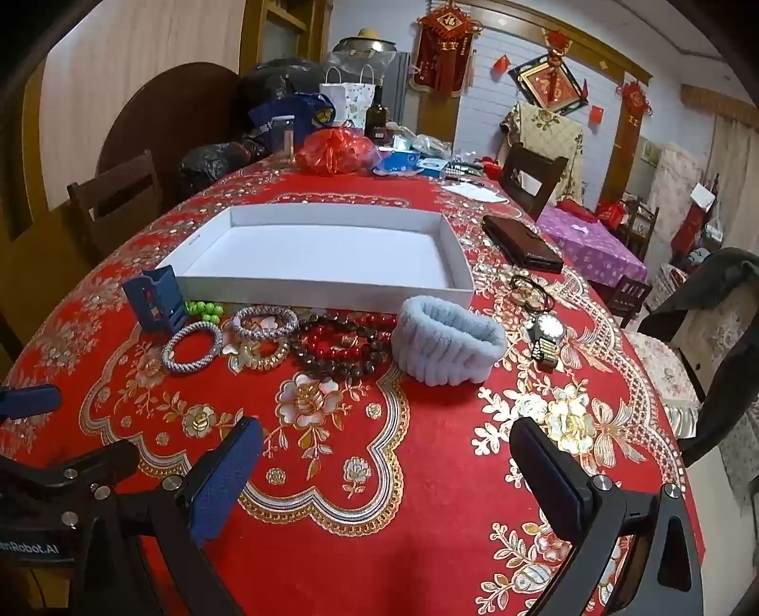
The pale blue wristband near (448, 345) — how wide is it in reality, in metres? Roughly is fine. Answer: It measures about 0.07 metres.
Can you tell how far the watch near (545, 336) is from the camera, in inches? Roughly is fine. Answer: I'd estimate 10 inches.
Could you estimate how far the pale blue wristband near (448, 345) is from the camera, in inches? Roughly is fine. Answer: Depth: 7 inches.
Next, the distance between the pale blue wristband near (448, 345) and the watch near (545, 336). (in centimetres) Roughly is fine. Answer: roughly 13 centimetres
